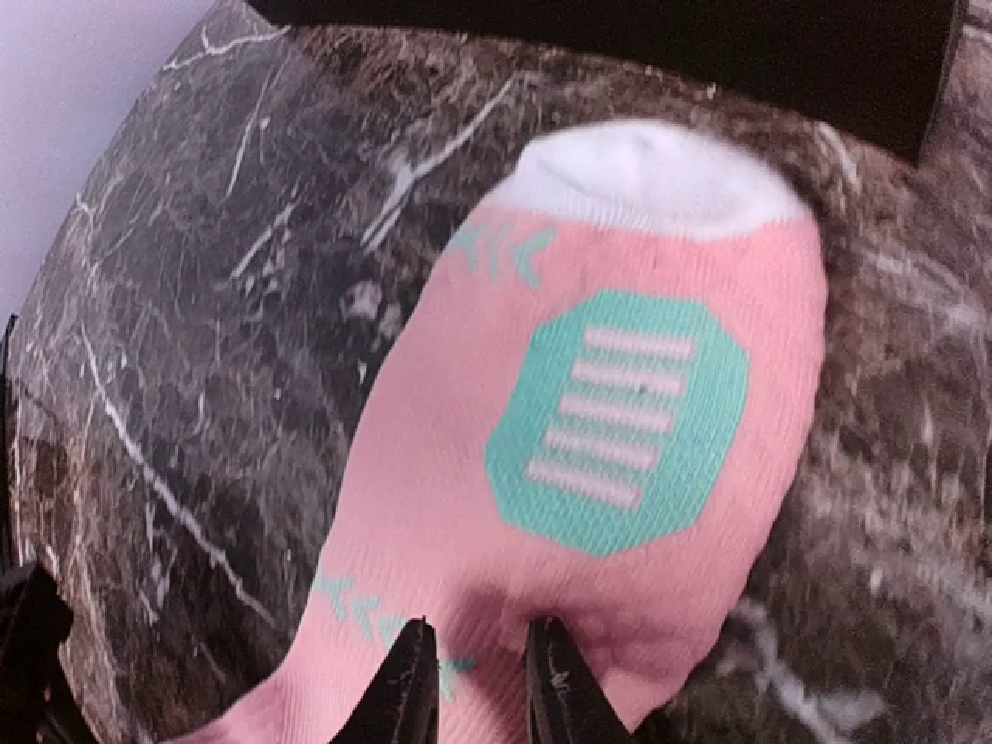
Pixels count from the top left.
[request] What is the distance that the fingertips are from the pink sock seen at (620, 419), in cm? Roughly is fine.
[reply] The fingertips are 5cm from the pink sock seen at (620, 419).
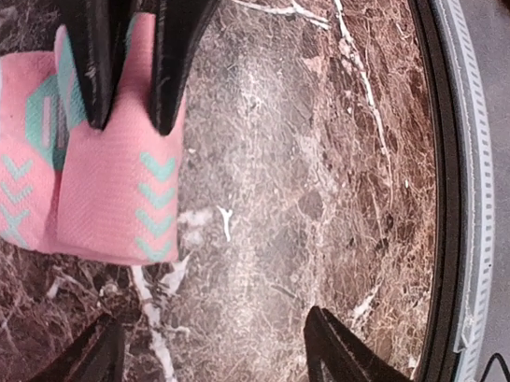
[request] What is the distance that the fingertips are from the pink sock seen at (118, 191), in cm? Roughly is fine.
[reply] The fingertips are 5cm from the pink sock seen at (118, 191).
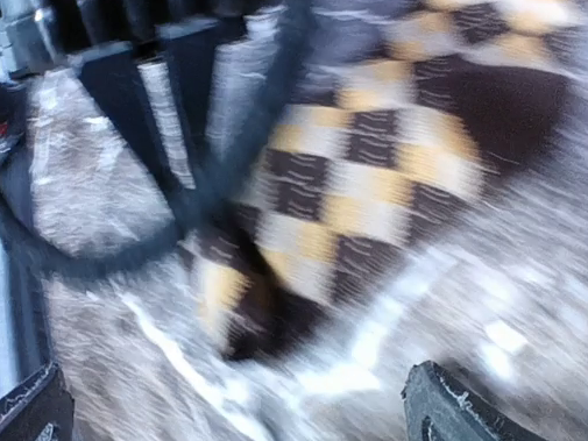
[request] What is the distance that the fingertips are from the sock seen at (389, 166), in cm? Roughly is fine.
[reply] The fingertips are 9cm from the sock seen at (389, 166).
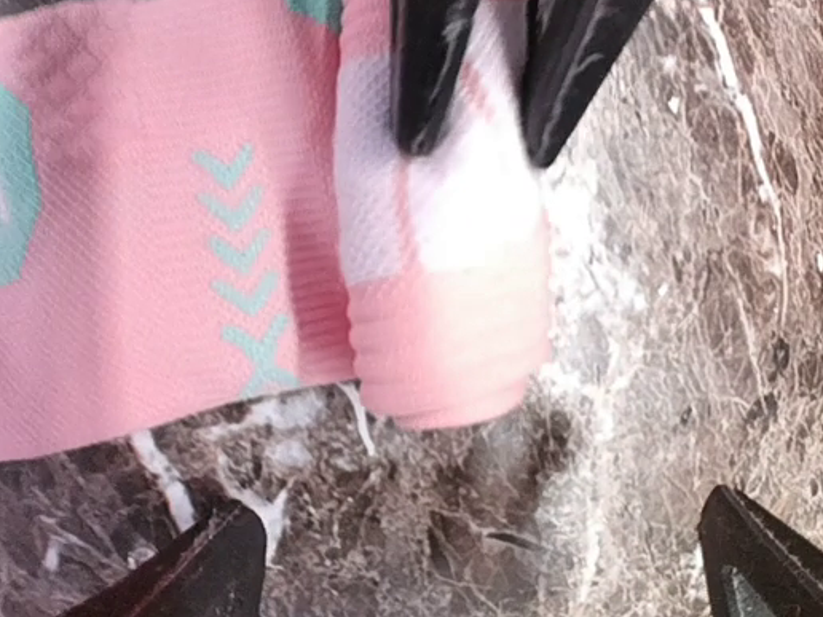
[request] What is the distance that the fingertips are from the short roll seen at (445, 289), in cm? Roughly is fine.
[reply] The fingertips are 5cm from the short roll seen at (445, 289).
